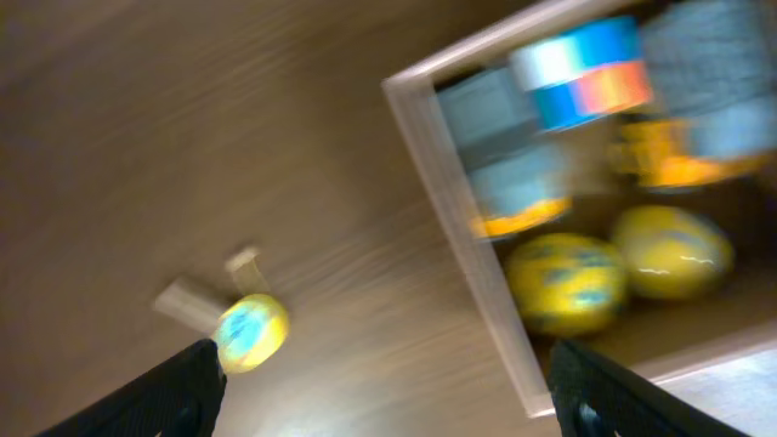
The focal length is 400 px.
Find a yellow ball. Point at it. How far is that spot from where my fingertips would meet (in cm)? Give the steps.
Where the fingertips would meet: at (386, 359), depth ~ 9.5 cm
Yellow ball: at (565, 272), depth ~ 22.8 cm
Forward = object depth - fingertip depth = 22.8 - 9.5 = 13.3 cm
Right of the fingertips ~ 10.2 cm
Down from the fingertips ~ -0.3 cm
Distance = sqrt(forward**2 + right**2 + down**2) = sqrt(13.3**2 + 10.2**2 + (-0.3)**2) = 16.8 cm
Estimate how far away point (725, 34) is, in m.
0.190
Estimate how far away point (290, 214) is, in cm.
31.1
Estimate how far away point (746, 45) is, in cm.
19.1
